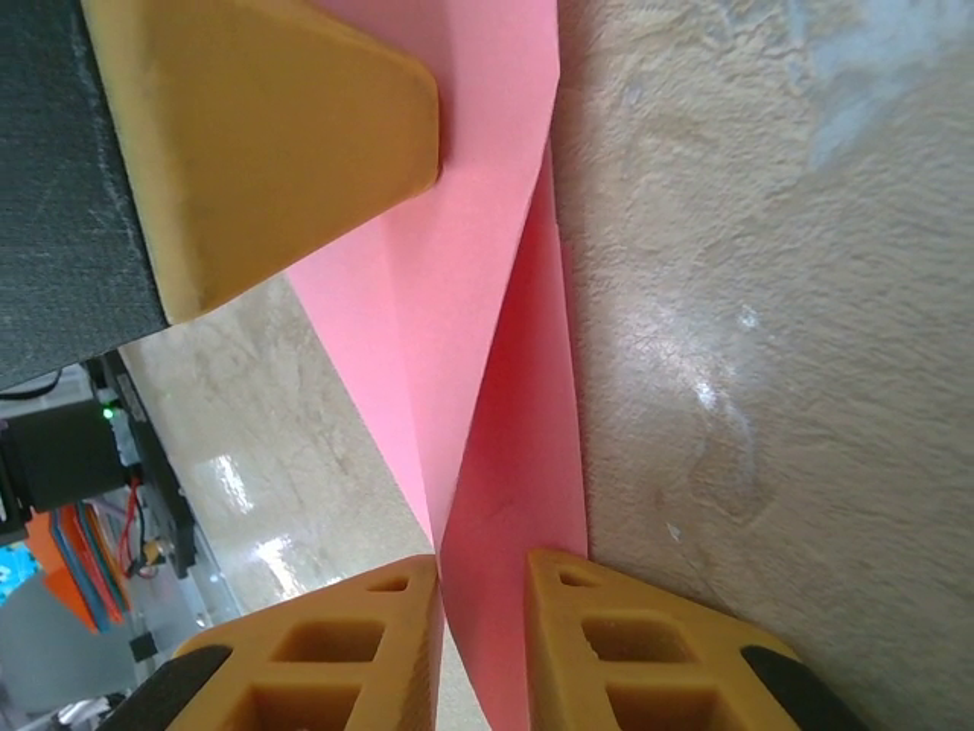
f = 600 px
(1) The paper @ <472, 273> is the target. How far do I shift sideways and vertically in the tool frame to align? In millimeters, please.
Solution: Go 2 millimeters left and 45 millimeters up.
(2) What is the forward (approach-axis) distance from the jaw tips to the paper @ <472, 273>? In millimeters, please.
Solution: Around 14 millimeters to go.
